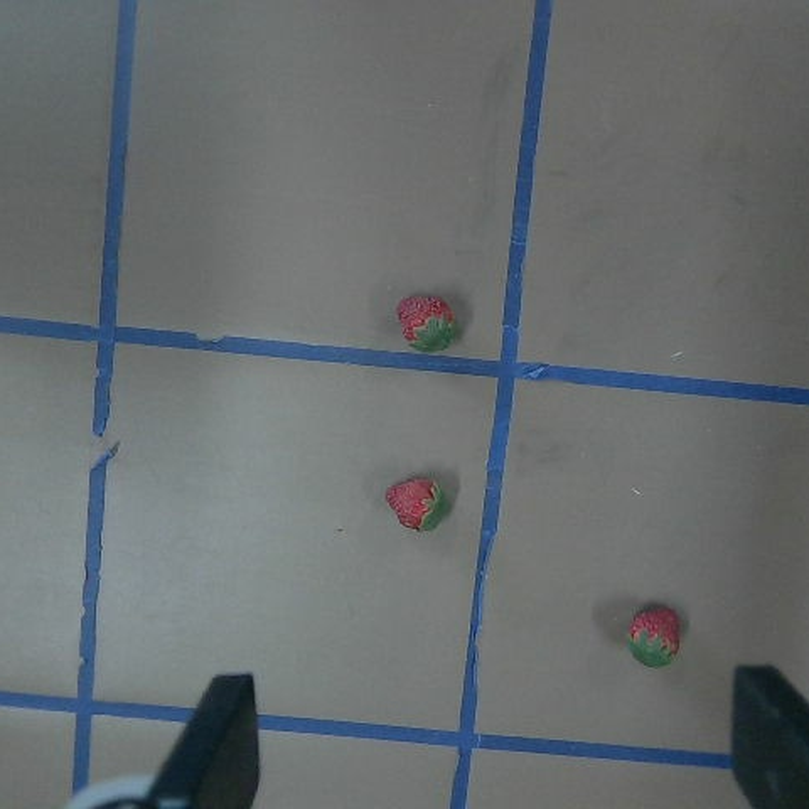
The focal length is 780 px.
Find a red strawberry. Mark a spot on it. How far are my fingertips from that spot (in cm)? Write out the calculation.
Where the fingertips would meet: at (489, 688), depth: about 16.0 cm
Red strawberry: at (425, 319), depth: about 44.3 cm
Forward = object depth - fingertip depth = 44.3 - 16.0 = 28.3 cm
Right of the fingertips: about -1.5 cm
Down from the fingertips: about -10.7 cm
Straight-line distance = sqrt(forward^2 + right^2 + down^2) = sqrt(28.3^2 + (-1.5)^2 + (-10.7)^2) = 30.3 cm
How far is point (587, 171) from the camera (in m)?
0.465
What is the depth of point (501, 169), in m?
0.465
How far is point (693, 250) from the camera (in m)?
0.471
